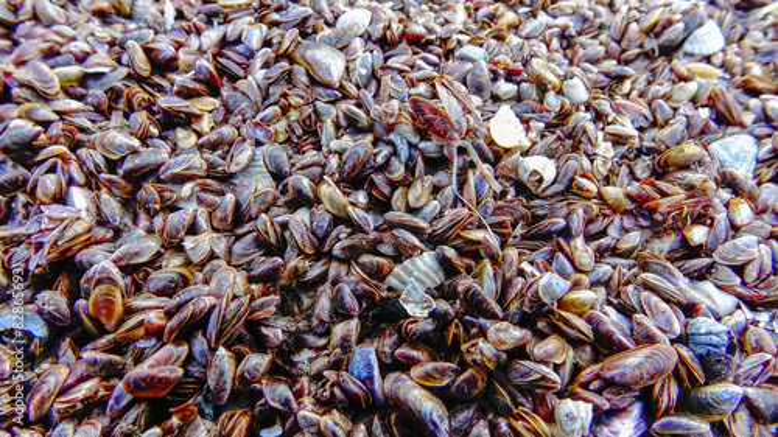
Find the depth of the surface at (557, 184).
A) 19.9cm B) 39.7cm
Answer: A
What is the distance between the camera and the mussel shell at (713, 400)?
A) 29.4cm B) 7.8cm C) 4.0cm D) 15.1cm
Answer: D
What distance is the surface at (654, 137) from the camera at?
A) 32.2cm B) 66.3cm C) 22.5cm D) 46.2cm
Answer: C
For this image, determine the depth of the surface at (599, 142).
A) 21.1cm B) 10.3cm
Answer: A
